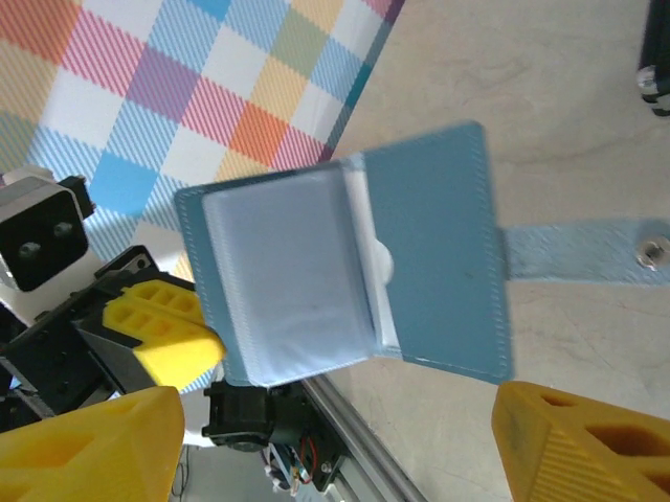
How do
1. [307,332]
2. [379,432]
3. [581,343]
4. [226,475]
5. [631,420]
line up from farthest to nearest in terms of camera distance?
[226,475] > [379,432] > [581,343] > [307,332] > [631,420]

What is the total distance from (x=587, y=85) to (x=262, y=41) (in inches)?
19.97

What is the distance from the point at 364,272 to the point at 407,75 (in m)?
0.557

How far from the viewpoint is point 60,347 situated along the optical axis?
0.206 meters

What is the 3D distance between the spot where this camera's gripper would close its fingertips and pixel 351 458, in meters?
0.472

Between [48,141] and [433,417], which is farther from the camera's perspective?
[48,141]

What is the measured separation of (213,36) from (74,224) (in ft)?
1.842

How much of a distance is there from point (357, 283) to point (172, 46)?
0.613m

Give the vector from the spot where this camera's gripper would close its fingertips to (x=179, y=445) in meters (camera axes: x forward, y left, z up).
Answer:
(0.001, 0.036, -0.009)

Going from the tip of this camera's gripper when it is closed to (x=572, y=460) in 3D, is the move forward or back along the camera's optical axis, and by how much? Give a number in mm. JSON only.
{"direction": "back", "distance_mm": 28}

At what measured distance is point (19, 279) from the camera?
18.8cm

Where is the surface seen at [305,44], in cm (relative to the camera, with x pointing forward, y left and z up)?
(73.1, 4.5, 37.2)

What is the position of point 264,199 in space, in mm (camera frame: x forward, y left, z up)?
(174, 28, 22)

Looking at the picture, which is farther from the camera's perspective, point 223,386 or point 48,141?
point 48,141

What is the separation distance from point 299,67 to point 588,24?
0.461 m

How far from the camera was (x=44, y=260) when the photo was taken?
0.197 m

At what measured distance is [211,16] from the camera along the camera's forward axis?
64.5cm

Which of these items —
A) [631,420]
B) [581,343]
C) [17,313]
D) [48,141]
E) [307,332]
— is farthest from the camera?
[48,141]

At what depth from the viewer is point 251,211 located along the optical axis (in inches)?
6.85

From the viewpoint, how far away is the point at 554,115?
1.411 feet

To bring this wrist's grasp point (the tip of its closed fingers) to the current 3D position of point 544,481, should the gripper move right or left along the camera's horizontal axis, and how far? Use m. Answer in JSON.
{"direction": "right", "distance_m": 0.037}

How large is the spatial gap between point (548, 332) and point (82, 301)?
0.367 metres

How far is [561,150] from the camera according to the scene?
0.413 metres

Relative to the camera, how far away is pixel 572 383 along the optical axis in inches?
13.56

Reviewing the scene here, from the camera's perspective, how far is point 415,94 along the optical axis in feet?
2.037

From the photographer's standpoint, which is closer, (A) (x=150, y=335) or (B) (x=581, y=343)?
(A) (x=150, y=335)

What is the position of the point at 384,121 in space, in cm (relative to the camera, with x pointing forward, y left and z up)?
(66.0, -8.7, 21.0)
